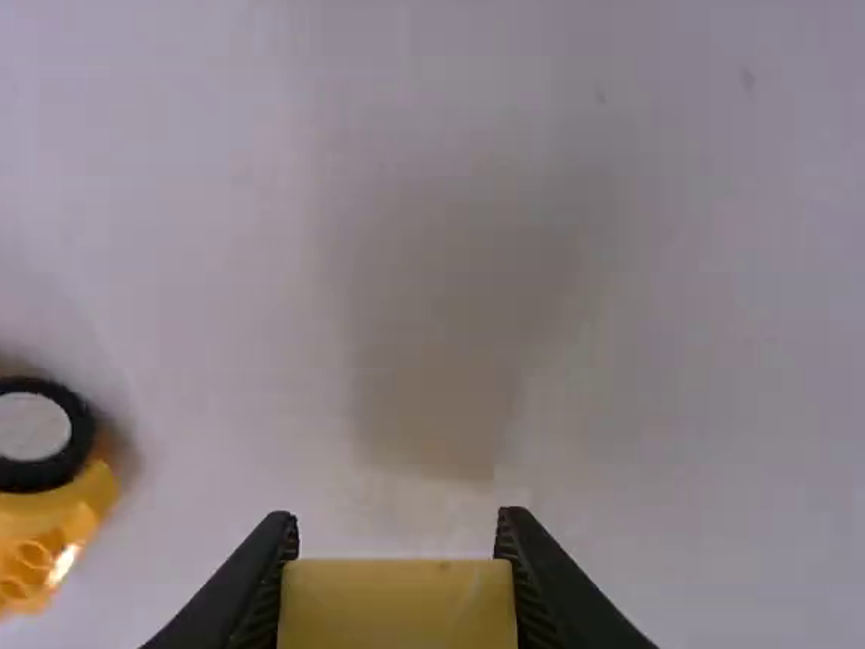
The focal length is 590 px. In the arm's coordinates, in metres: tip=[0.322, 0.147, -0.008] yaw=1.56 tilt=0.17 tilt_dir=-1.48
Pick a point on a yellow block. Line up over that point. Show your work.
Yellow block: at (398, 619)
Where the gripper would land: (404, 542)
Gap right in the picture ~ 0.003 m
Gap up in the picture ~ 0.006 m (as if seen from straight overhead; perspective puts the point's pixel below the landing spot)
Picture right, in the arm's axes = (cos(yaw), sin(yaw)) = (cos(1.56), sin(1.56)) = (0.011, 1.000)
Picture up, in the arm's axes = (-sin(yaw), cos(yaw)) = (-1.000, 0.011)
Move = gap right * picture right + gap up * picture up = 0.003 * (0.011, 1.000) + 0.006 * (-1.000, 0.011) = (-0.006, 0.003) m
Target = tip + move = (0.322, 0.147) + (-0.006, 0.003) = (0.316, 0.150) m
Length of the move = sqrt((-0.006)**2 + 0.003**2) = 0.007 m
Lined up to begin with (within 0.02 m)? 0.007 < 0.02, so yes
